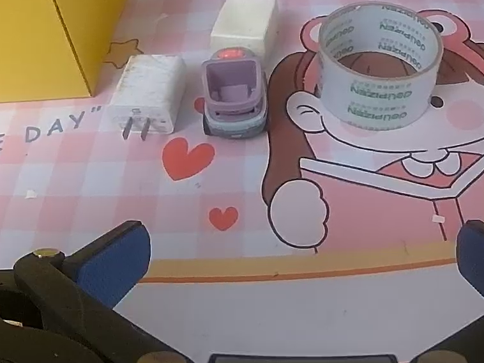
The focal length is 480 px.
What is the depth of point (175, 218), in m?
0.263
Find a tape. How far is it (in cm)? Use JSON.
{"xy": [368, 102], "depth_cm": 29.1}
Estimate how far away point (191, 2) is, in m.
0.406
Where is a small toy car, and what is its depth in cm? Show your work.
Position in the image: (233, 76)
Edge pixels: (235, 47), (235, 138)
Size in the image = 138 - 47 = 91 px
Physical size ~ 5.7 cm
Distance = focal length * physical size / size in the image = 480 * 5.7 / 91 = 30.1 cm
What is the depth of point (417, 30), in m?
0.325
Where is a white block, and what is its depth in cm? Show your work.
Position in the image: (247, 21)
Edge pixels: (217, 20), (276, 29)
Size in the image = sqrt((276 - 217)**2 + (29 - 20)**2) = 60 px
Physical size ~ 4.4 cm
Distance = focal length * physical size / size in the image = 480 * 4.4 / 60 = 35.2 cm
